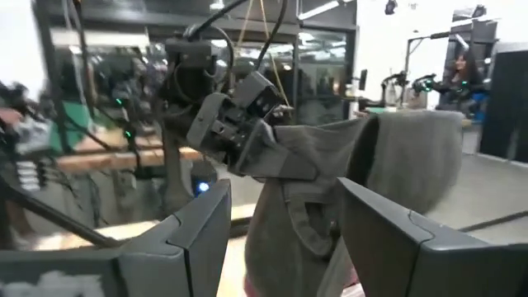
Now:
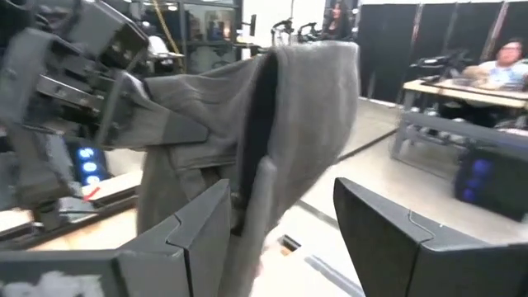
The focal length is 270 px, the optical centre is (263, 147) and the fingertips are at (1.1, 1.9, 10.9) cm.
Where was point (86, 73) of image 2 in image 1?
[237, 119]
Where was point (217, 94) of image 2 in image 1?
[328, 143]
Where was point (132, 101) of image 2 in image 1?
[263, 141]
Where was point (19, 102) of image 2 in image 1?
[202, 135]
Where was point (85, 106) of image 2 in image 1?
[233, 142]
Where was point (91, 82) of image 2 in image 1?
[239, 126]
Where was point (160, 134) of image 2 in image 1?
[278, 169]
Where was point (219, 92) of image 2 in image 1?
[331, 142]
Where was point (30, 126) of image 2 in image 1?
[199, 151]
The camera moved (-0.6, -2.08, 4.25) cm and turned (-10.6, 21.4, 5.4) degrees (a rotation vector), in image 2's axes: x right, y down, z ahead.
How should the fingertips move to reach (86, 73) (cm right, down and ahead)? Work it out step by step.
In image 1: (237, 119)
Lens distortion: small, but the parallax is too slight for a reliable depth
Depth ≈ 20.1 cm
Right of the camera ≈ -13.3 cm
Down from the camera ≈ -5.6 cm
Offset = (right, down, depth) − fingertips = (-13.3, -5.6, 20.1) − (1.1, 1.9, 10.9) = (-14.4, -7.5, 9.2) cm
Is that point where the fingertips would close? no
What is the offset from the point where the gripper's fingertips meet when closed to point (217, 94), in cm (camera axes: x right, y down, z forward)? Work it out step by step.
In image 1: (328, 143)
Lens distortion: small
Corrected for the turn = (328, 143) rotated by (10.6, -21.4, -5.4) degrees = (223, 91)
Shift in x = 223 − 217 = 6 px, too small to triangulate
Depth ≈ 22.8 cm
Right of the camera = (x − centre x) × depth ÷ focal length = (217 − 263) × 22.8 ÷ 270 = -3.9 cm
Down from the camera = (y − centre y) × depth ÷ focal length = (94 − 147) × 22.8 ÷ 270 = -4.5 cm
Offset = (right, down, depth) − fingertips = (-3.9, -4.5, 22.8) − (1.1, 1.9, 10.9) = (-5.0, -6.4, 11.9) cm
Is that point where the fingertips would close? no
